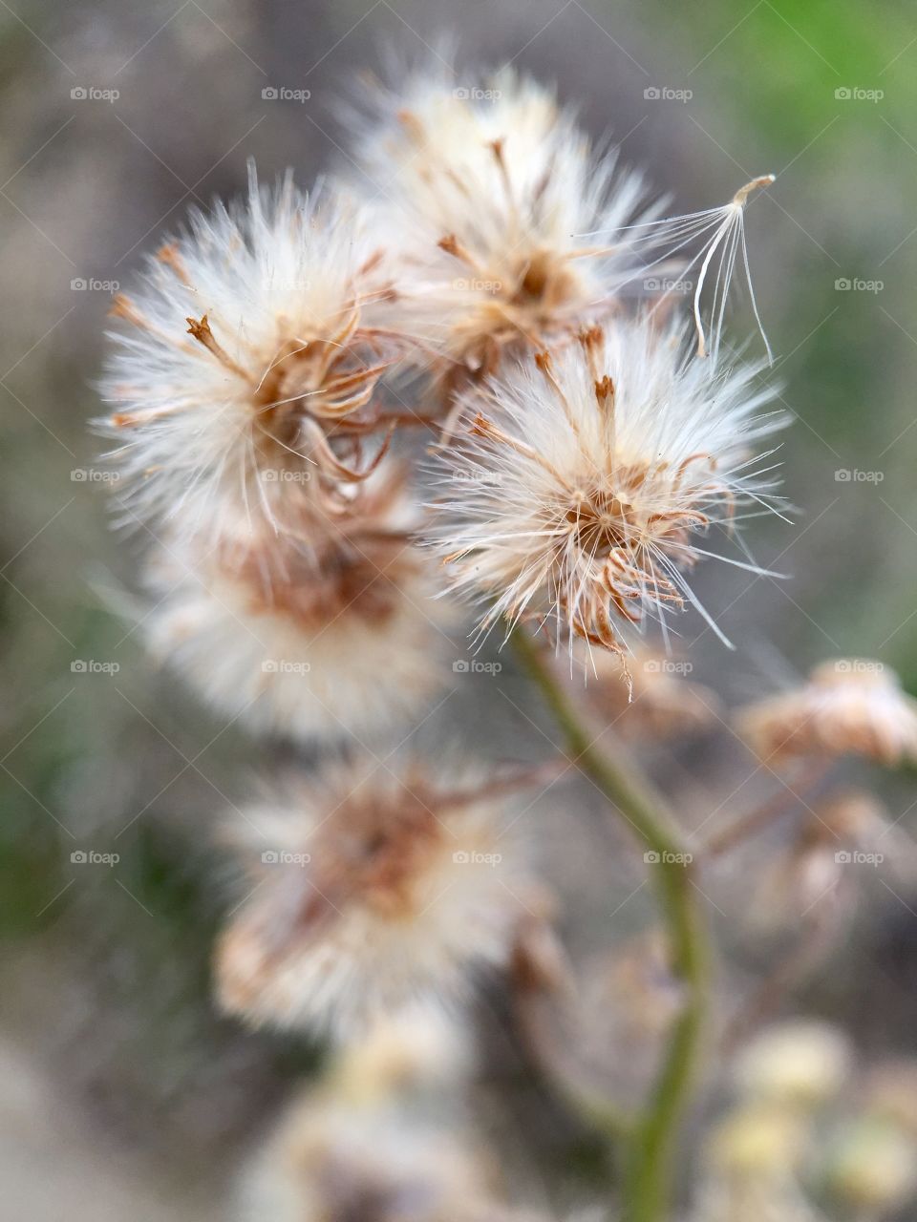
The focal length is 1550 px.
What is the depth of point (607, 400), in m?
0.046
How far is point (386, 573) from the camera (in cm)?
5.6
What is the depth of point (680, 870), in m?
0.056
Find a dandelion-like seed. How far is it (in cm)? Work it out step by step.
Location: (248, 365)
Opposite edges: (182, 529), (322, 188)
Size in the image = √((322 - 182)² + (529 - 188)²) = 369 px
Physical size ≈ 1.2 cm
Depth = focal length · physical size / size in the image = 1550 · 1.2 / 369 = 5.0 cm
